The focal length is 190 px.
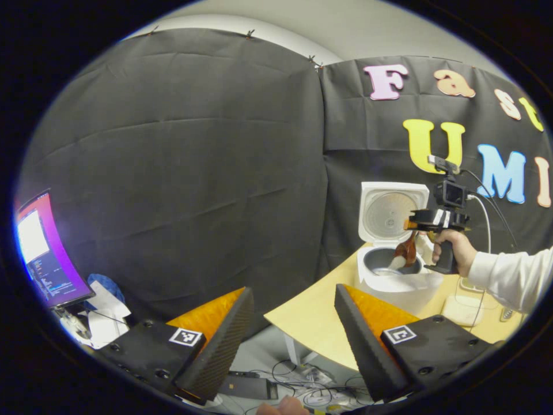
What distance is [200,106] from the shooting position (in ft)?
1.98

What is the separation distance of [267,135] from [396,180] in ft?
2.51

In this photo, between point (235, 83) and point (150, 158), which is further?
point (235, 83)

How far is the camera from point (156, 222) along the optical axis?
1.883ft

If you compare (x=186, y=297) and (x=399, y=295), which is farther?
(x=186, y=297)

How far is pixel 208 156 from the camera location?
2.229 feet

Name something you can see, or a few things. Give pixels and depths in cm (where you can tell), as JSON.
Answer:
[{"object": "lit monitor", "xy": [41, 248]}, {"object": "wooden table", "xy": [314, 314], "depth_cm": 51.8}, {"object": "white rice cooker", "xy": [396, 281], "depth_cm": 37.6}, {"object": "spoon", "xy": [404, 252]}]

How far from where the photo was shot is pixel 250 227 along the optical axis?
0.86m

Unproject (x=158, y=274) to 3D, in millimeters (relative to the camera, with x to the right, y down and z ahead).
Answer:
(-478, 298, 579)

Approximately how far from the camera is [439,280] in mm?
314

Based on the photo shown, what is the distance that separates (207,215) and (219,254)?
0.666ft

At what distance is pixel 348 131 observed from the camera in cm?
103.5

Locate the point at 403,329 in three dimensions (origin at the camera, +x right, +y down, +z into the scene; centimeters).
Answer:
(6.1, 6.9, 5.4)

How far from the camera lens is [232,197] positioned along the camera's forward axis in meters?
0.78

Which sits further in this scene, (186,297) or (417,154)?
(417,154)

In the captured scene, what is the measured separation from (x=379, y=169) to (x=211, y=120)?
3.080 ft

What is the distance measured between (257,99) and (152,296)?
44.72 inches

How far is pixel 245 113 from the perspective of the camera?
752mm
